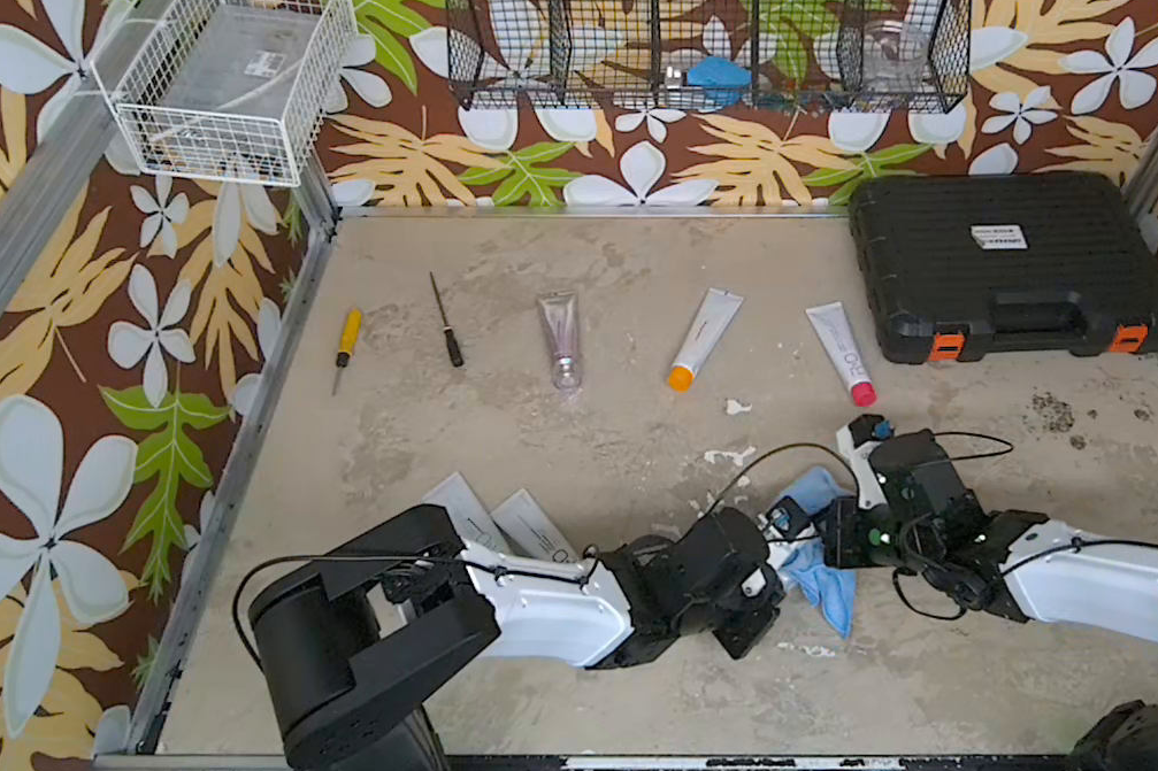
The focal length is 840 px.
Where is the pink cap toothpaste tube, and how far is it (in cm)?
(829, 321), 110.1 cm
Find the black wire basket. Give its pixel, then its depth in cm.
(584, 17), 100.0 cm
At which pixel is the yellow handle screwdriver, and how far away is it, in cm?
(353, 323), 110.3 cm
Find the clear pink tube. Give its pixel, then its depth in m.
(561, 310), 1.125 m
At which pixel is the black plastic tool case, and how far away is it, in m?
(969, 264), 1.102 m
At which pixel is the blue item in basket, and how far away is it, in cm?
(721, 78), 96.3 cm
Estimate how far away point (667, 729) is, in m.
0.806
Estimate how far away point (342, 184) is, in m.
1.241
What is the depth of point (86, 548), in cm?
76.9
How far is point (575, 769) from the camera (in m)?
0.788
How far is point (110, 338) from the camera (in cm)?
80.3
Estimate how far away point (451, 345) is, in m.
1.071
